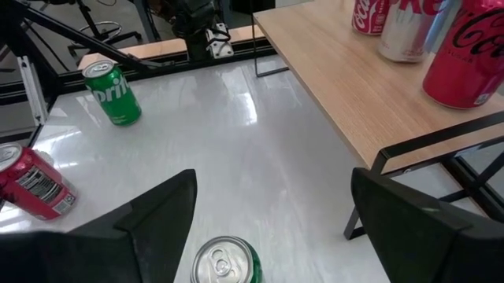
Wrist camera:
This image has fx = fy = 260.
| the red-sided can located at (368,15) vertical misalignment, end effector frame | 10.1 cm up |
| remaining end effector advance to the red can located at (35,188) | 21.0 cm |
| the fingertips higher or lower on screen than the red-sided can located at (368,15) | lower |
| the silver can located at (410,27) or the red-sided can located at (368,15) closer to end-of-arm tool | the silver can |
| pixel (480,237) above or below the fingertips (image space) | below |
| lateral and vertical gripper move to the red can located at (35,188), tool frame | 31.0 cm to the left, 12.9 cm down |
